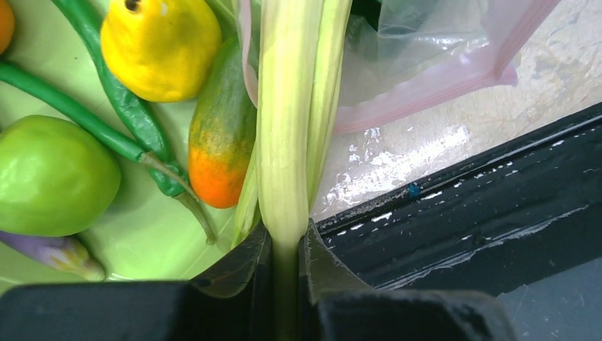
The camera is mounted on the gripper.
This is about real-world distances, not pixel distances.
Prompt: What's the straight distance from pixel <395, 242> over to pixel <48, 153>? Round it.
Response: 0.26 meters

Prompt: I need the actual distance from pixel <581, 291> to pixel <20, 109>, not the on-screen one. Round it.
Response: 0.50 meters

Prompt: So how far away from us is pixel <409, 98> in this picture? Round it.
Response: 0.25 meters

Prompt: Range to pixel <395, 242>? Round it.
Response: 0.26 meters

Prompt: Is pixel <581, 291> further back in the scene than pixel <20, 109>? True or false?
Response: true

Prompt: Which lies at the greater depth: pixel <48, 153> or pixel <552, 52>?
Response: pixel <552, 52>

